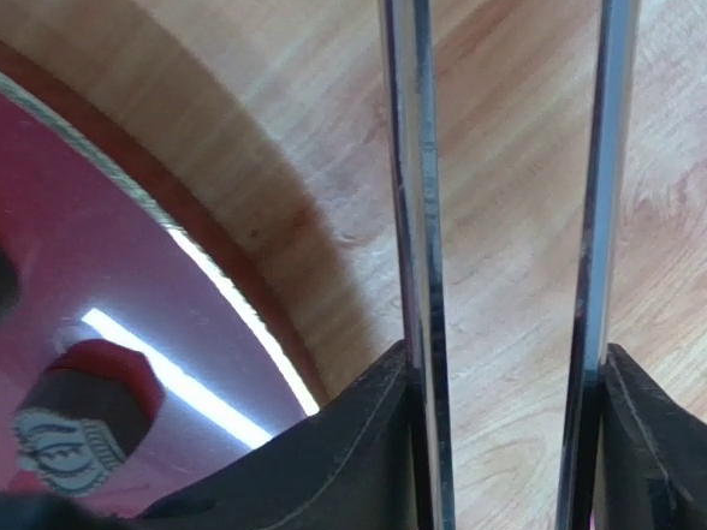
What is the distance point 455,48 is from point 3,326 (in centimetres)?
11.9

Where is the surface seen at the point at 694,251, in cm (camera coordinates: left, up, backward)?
(-7.4, 0.3, -16.0)

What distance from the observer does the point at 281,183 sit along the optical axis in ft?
0.552

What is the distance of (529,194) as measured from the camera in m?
0.160

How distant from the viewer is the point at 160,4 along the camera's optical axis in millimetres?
156

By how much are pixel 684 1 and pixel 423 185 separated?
0.063 m

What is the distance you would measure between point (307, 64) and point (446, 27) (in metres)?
0.028

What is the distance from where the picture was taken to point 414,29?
149mm

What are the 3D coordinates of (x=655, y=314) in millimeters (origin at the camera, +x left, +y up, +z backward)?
(-69, -11, -168)

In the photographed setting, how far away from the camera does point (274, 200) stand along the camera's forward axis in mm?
170

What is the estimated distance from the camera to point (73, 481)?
18.9cm

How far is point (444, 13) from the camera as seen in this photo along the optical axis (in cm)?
14.7

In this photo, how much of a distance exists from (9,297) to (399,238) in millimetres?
85

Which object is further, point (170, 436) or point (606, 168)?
point (170, 436)

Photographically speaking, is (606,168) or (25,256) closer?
(606,168)

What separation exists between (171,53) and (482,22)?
0.200 ft

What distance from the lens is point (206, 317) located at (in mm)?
184

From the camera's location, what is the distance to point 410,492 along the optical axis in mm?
130

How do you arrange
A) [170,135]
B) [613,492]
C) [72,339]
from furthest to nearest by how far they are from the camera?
[72,339] → [170,135] → [613,492]

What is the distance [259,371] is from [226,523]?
119 millimetres

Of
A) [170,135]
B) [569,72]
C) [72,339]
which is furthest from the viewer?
[72,339]

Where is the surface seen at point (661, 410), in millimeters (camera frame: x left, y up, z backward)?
(-41, -20, -98)
